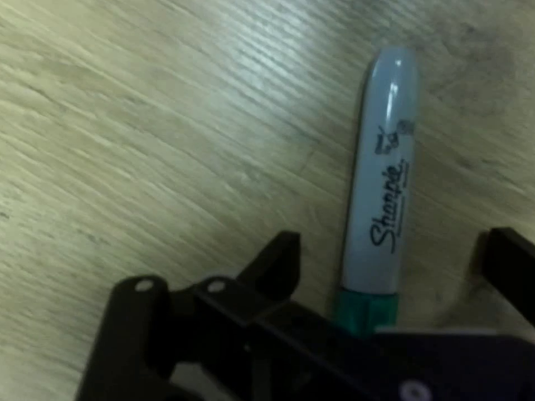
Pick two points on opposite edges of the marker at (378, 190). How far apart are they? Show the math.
Actual span ~ 2.0 cm
Opposite edges: (351, 187), (407, 195)
Span in the image = sqrt((407 - 351)**2 + (195 - 187)**2) = 57 px
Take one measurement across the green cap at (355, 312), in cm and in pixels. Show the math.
Actual span ~ 2.3 cm
Opposite edges: (333, 310), (396, 317)
Span in the image = sqrt((396 - 333)**2 + (317 - 310)**2) = 63 px
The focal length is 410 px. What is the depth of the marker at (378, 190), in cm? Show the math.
Depth = focal length * actual span / span in the image = 410 * 2.0 / 57 = 14.4 cm
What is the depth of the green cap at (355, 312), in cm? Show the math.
Depth = focal length * actual span / span in the image = 410 * 2.3 / 63 = 15.0 cm
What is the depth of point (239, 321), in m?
0.103
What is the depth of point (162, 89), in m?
0.149
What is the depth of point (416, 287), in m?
0.162
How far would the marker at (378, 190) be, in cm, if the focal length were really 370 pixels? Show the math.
Depth = focal length * actual span / span in the image = 370 * 2.0 / 57 = 13.0 cm
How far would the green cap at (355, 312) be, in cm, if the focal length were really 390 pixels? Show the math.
Depth = focal length * actual span / span in the image = 390 * 2.3 / 63 = 14.2 cm
